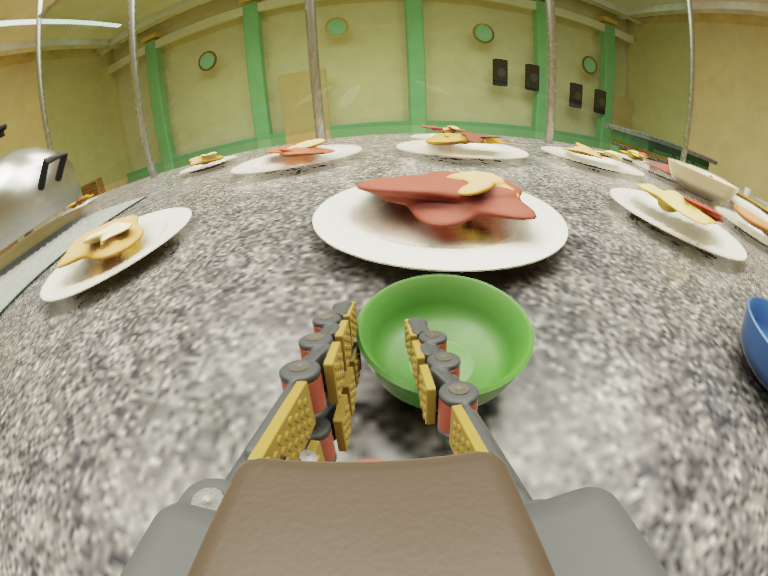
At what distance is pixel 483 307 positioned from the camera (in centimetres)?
21.6

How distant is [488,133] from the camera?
5213 millimetres

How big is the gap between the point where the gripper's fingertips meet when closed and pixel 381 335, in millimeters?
44

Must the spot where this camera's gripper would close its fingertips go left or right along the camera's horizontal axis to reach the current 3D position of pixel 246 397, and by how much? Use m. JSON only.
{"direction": "left", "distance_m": 0.096}

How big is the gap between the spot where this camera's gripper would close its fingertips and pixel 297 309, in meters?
0.133

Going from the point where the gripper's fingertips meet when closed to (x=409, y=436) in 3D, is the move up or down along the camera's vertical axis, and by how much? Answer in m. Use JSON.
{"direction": "down", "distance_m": 0.055}

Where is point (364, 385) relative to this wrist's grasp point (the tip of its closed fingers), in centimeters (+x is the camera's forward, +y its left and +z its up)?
(3.4, 1.2, -3.3)

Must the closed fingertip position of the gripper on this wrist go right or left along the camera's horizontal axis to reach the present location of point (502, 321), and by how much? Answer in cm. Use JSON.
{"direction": "right", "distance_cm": 8.4}

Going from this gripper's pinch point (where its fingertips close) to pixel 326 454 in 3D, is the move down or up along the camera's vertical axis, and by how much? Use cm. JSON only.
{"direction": "down", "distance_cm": 3.1}

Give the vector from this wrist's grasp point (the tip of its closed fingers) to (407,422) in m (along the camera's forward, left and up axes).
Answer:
(0.008, -0.015, -0.049)

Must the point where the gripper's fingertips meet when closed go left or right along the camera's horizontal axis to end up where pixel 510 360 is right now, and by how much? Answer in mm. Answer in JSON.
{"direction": "right", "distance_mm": 82}

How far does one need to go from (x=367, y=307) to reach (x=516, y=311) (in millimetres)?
99

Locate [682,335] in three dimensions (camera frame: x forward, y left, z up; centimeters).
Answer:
(19.9, -29.9, -4.8)

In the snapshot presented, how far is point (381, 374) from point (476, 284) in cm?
10.5

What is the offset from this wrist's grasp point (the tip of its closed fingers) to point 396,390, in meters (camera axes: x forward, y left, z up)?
(-0.012, -0.008, -0.021)

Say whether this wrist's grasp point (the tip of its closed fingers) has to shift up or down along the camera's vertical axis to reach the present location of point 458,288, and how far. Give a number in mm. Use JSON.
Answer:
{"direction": "up", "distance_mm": 33}

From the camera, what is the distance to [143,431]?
157mm

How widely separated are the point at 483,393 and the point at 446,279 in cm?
10.4

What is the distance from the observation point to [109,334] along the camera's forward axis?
0.802 ft

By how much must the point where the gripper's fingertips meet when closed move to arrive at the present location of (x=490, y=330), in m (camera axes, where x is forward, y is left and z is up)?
(0.045, -0.078, 0.002)
